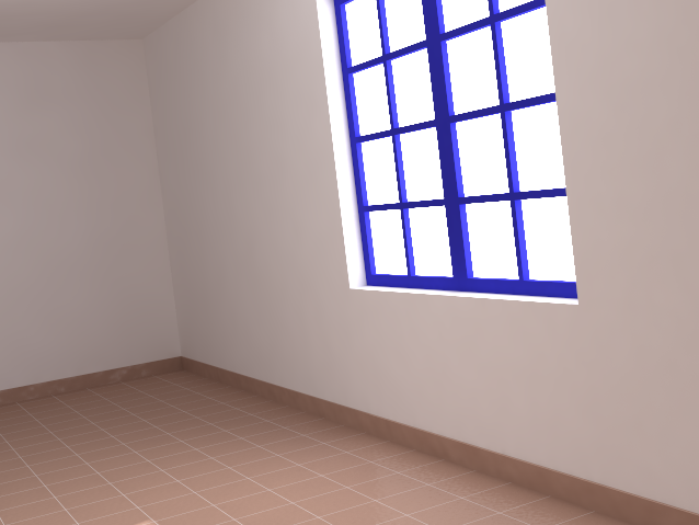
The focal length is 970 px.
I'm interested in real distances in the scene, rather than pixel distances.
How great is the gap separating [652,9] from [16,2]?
4186mm

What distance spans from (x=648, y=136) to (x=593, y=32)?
397mm

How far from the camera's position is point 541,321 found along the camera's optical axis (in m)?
3.43

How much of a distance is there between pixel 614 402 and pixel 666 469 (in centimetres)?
28

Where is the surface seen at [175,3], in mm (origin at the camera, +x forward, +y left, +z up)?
(6203, 1103, 1647)

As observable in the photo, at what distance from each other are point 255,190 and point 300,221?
24.5 inches

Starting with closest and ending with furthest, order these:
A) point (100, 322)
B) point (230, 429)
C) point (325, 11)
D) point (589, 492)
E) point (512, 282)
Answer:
point (589, 492) < point (512, 282) < point (325, 11) < point (230, 429) < point (100, 322)

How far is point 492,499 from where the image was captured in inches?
141

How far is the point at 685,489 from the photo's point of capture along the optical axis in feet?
9.56

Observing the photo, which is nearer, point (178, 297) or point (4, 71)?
point (4, 71)

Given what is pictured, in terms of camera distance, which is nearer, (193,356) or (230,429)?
(230,429)

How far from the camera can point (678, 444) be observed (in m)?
2.91

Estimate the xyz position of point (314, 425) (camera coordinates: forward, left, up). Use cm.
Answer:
(509, 17, -84)

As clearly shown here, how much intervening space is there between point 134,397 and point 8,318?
1.14 meters

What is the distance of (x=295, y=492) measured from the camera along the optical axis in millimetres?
3979

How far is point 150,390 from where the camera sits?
6.74 metres

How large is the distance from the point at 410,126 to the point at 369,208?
580 mm

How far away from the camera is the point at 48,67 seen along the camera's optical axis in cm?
703

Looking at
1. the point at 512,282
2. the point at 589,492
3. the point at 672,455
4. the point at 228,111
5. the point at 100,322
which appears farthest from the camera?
the point at 100,322

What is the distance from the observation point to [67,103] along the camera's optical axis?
23.3 ft

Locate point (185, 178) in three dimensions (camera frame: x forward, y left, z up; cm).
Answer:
(684, 114, 59)

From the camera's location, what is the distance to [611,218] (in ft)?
9.94
